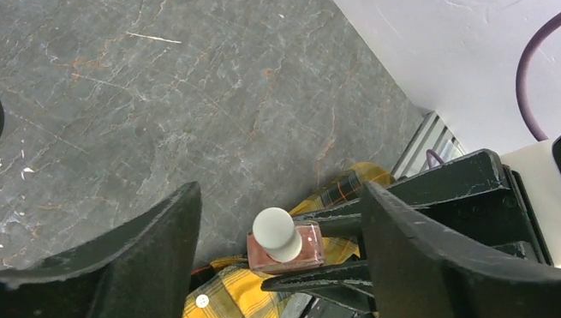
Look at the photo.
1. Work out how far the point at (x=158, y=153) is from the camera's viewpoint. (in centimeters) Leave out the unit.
43.7
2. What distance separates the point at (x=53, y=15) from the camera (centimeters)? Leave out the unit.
41.8
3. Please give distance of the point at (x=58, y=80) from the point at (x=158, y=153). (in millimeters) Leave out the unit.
131
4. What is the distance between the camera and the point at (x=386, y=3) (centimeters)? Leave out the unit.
69.6
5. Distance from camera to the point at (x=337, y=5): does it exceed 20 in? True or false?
true
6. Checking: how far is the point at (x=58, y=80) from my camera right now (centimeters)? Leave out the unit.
40.1
